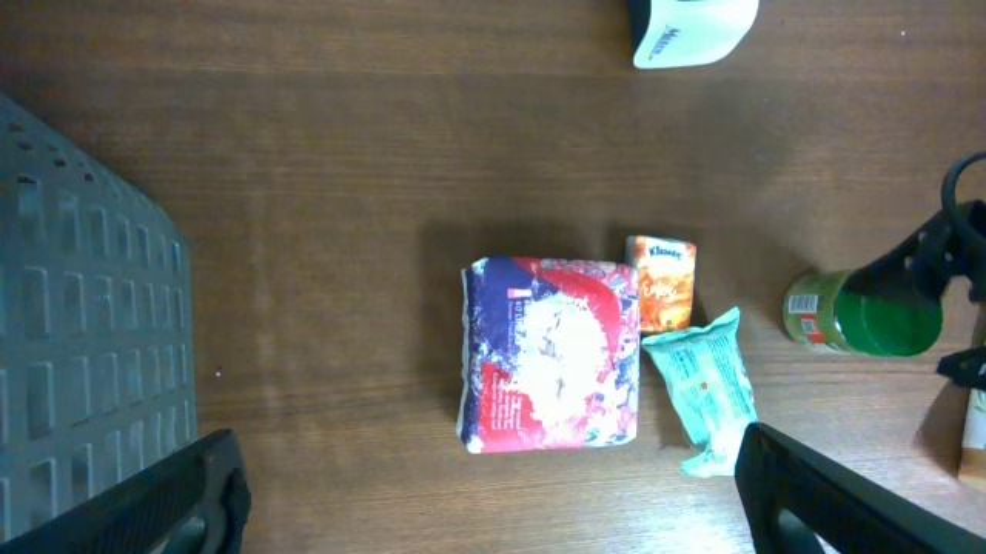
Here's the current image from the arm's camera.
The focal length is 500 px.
1. Which way is the white barcode scanner from the fingertips, left or right, and how far?
1: 152 mm left 2: 152 mm right
2
2. What is the separation between the fingertips and the grey perforated basket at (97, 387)?
1: 233 mm 2: 441 mm 3: 833 mm
1
3. From where this photo was taken, how far away is the white barcode scanner?
1: 49 mm 2: 195 mm 3: 98 mm 4: 390 mm
4
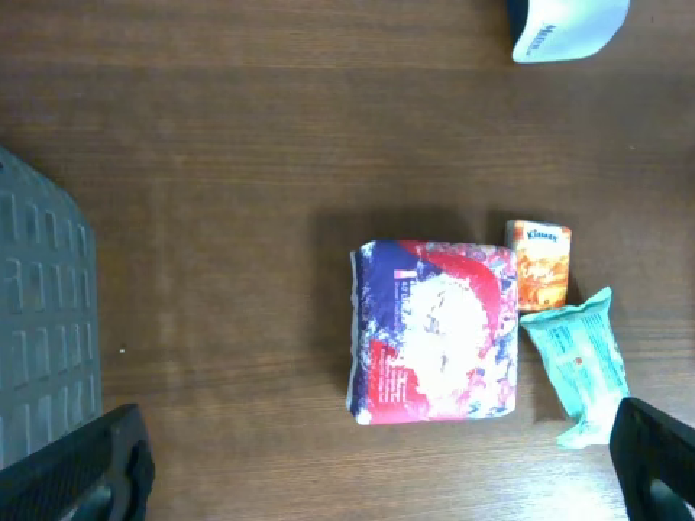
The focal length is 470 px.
4. Which way is the white barcode scanner from the fingertips, left or right, and how far?
1: 150 mm right 2: 150 mm left
1
5. What is the separation between the fingertips and the grey perforated basket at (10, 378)?
1: 71 mm 2: 235 mm 3: 106 mm 4: 158 mm
2
6. From where this photo was taken, how far away is the white barcode scanner?
1: 392 mm 2: 100 mm 3: 198 mm
1
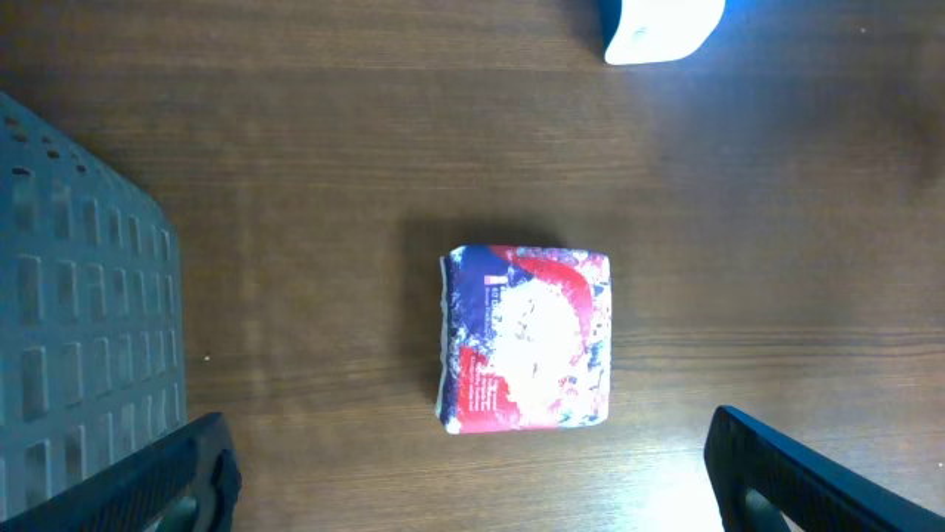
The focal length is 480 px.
7. Which way is the gray plastic basket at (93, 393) from the fingertips, left or right, and how far?
1: 184 mm left 2: 184 mm right
1
8. From where this photo was taken, how far away is the gray plastic basket?
1: 229 mm 2: 130 mm 3: 404 mm 4: 74 mm
1
